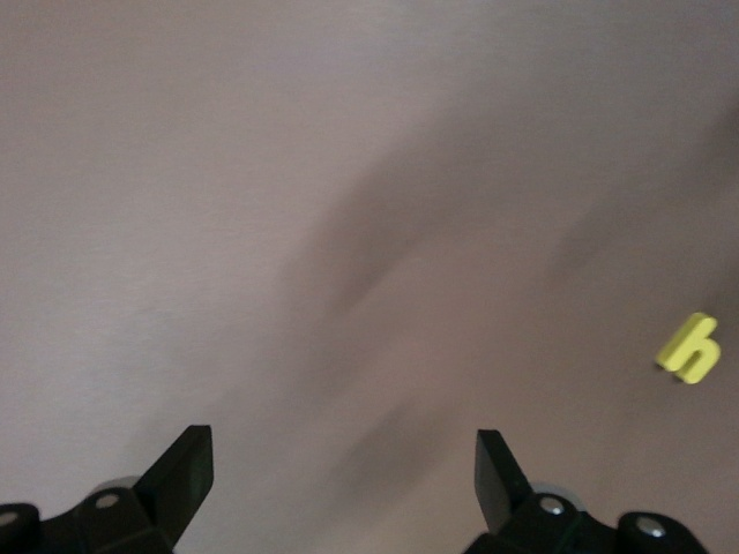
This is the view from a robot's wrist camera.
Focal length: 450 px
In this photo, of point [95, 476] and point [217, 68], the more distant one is point [95, 476].
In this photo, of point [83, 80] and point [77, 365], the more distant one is point [77, 365].
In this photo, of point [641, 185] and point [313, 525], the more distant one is point [313, 525].
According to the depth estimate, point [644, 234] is 22.5 cm from the camera.
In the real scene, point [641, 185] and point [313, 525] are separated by 25.3 cm, point to point.
